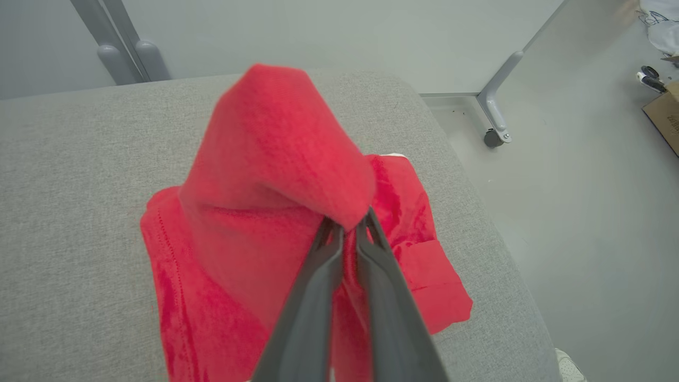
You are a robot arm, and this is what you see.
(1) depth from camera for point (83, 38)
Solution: 45.3 centimeters
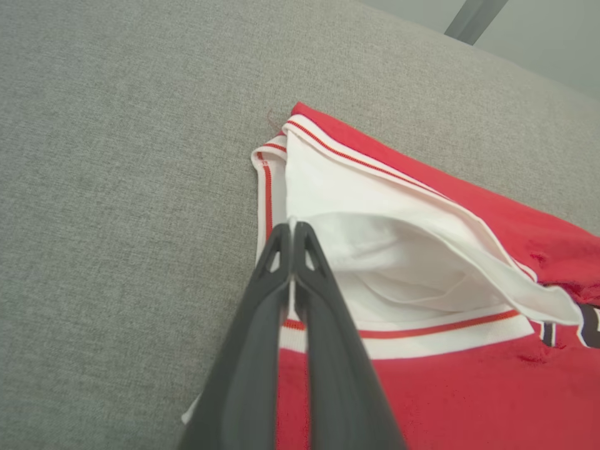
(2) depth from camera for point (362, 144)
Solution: 20.4 centimeters
